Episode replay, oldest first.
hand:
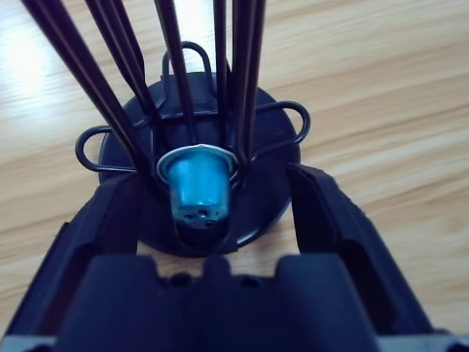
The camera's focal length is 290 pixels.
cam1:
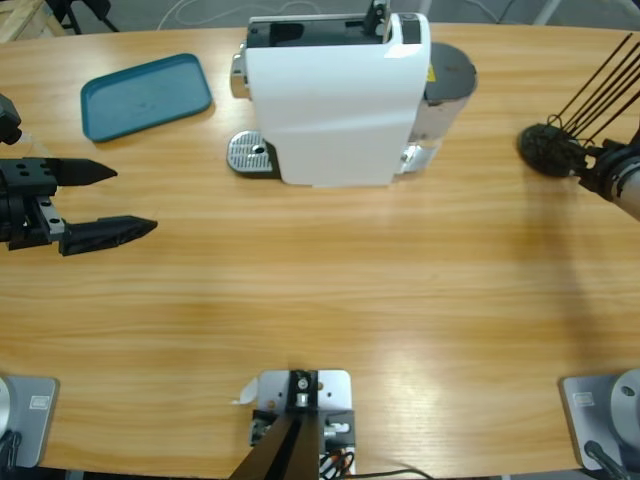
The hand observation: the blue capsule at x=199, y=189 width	2.7 cm
